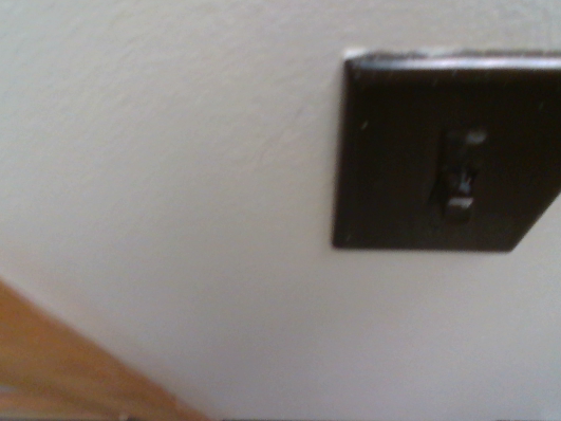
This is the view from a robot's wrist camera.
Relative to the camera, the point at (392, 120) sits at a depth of 19 centimeters.
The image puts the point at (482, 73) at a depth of 18 centimeters.
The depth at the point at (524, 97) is 18 centimeters.
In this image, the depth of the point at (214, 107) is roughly 21 centimeters.
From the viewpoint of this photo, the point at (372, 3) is 16 centimeters away.
